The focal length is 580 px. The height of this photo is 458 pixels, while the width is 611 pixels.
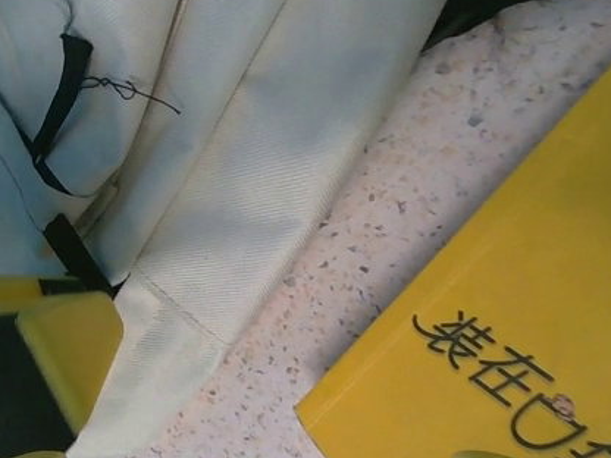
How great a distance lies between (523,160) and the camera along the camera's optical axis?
149 millimetres

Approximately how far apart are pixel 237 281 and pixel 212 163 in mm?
39

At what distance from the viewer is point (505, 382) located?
0.15 meters

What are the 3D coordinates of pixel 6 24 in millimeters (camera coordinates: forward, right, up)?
(200, -107, 74)

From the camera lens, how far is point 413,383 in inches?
6.36

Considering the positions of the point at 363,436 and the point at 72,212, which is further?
the point at 72,212

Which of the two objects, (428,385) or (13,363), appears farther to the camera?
(428,385)

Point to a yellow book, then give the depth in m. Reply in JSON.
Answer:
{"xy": [570, 348], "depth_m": 0.142}

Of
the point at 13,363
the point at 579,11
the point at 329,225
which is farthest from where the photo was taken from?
the point at 329,225

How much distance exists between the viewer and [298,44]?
168 mm

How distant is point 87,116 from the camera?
19.2 cm

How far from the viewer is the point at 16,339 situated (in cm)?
12.8

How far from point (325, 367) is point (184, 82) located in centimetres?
10.4

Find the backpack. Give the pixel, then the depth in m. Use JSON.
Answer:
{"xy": [262, 159], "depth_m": 0.179}

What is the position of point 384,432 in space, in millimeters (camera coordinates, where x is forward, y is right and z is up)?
(165, 23, -59)

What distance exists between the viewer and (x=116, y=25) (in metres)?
0.18

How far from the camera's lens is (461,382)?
0.15 meters

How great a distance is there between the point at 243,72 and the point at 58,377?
4.04 inches

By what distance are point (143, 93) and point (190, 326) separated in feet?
0.27
